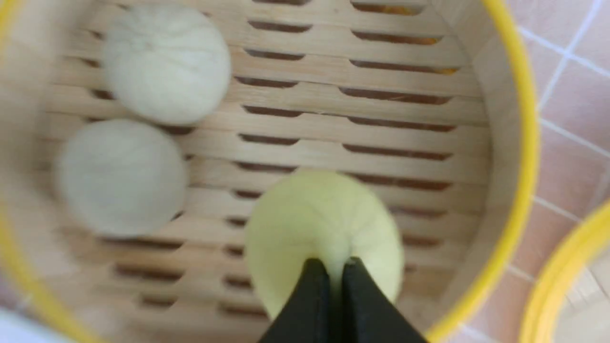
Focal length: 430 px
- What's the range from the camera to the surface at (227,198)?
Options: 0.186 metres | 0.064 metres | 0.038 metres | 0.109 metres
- 0.186 metres
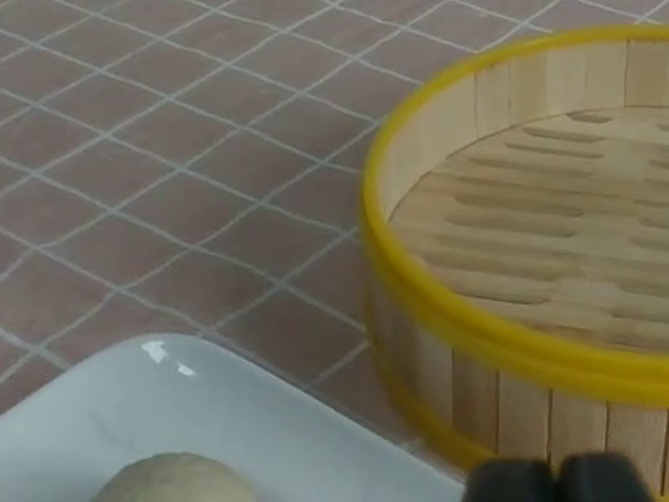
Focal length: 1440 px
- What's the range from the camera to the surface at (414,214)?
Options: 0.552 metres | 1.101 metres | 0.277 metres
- 0.552 metres
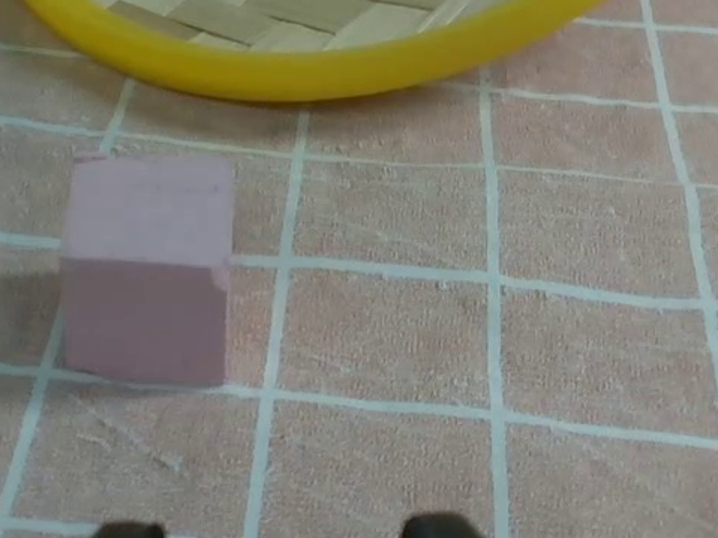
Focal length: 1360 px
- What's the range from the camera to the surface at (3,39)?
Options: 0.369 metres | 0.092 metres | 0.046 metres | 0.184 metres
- 0.369 metres
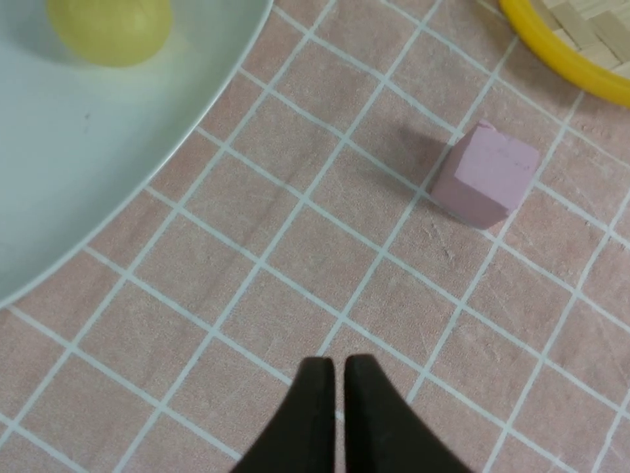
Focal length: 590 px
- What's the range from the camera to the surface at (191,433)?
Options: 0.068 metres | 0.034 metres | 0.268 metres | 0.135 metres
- 0.268 metres
